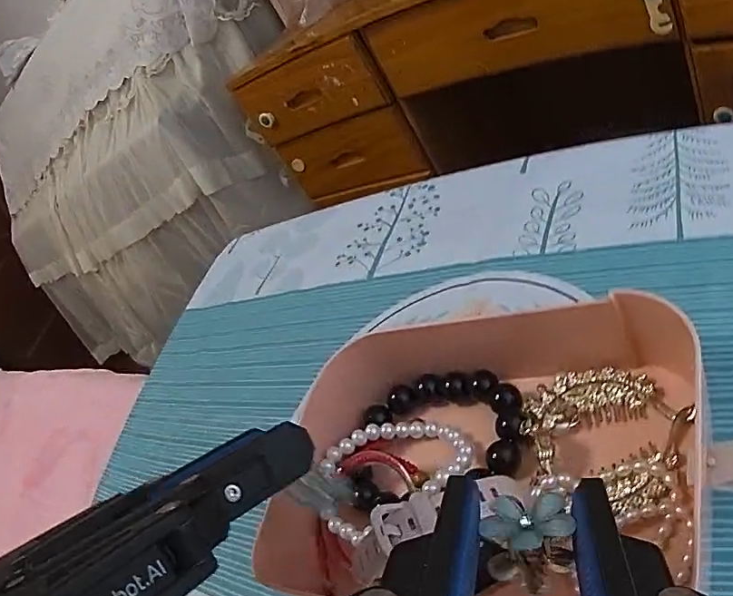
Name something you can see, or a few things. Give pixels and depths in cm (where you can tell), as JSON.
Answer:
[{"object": "white pearl bracelet", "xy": [399, 433]}, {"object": "pink open box", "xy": [662, 337], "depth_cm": 22.0}, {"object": "black bead bracelet", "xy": [444, 387]}]

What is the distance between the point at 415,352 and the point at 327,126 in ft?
3.25

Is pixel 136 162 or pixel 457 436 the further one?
pixel 136 162

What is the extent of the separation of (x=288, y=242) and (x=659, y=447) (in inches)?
15.42

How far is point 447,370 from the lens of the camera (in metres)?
0.28

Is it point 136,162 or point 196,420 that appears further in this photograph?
point 136,162

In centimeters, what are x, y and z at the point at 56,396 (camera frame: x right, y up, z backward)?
(-71.7, -19.1, -110.8)

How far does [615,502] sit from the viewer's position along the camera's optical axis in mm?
199

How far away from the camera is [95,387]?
3.231ft

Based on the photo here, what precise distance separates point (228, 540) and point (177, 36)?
1.27 meters

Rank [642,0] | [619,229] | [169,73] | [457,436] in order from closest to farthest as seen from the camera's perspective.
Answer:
[457,436] < [619,229] < [642,0] < [169,73]

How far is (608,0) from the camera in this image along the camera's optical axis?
28.86 inches

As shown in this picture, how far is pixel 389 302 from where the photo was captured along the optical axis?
373 mm

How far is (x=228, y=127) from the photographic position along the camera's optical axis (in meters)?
1.33

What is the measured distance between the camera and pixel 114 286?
1.89 meters

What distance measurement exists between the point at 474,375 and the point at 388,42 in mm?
872

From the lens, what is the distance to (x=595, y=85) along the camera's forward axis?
902 mm

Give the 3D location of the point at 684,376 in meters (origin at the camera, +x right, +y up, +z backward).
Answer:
(0.141, -0.034, -0.218)
